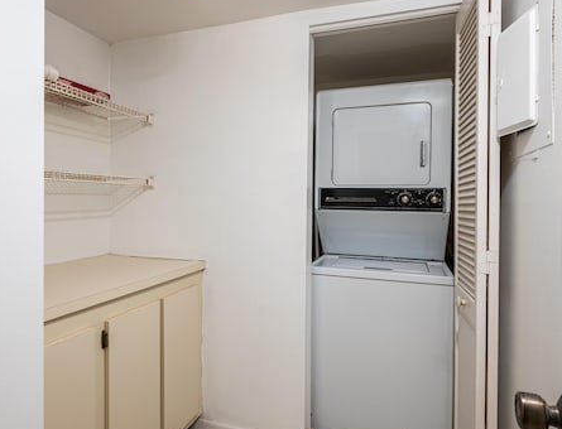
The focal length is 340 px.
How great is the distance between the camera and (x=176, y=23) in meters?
2.08

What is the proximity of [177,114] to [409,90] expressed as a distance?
1.47m

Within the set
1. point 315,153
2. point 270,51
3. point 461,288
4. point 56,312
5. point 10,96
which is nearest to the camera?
point 10,96

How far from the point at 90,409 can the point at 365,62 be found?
2.72 m

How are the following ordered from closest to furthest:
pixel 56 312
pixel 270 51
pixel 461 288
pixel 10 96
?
pixel 10 96 < pixel 56 312 < pixel 461 288 < pixel 270 51

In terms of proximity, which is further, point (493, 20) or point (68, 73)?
point (68, 73)

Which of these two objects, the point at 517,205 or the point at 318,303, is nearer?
the point at 517,205

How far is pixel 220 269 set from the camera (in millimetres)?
2107

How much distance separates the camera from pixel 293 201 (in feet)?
6.39

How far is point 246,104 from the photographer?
2032mm

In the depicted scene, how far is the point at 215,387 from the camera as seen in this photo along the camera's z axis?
83.7 inches

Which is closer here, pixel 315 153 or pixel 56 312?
pixel 56 312

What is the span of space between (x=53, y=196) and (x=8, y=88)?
5.14ft

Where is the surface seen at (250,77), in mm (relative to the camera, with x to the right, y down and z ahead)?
(-175, -807, 2022)

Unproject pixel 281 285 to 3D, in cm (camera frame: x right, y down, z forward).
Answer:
(0, 41, 199)

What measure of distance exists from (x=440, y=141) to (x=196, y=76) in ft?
5.10

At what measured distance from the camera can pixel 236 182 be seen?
2064 mm

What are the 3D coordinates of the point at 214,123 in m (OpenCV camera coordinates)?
(-0.41, -0.56, 2.11)

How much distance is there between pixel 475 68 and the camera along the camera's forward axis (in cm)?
136

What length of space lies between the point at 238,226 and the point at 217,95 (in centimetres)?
81

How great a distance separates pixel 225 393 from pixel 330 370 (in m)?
0.65

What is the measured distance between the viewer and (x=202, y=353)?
215 centimetres

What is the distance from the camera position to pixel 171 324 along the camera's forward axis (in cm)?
182
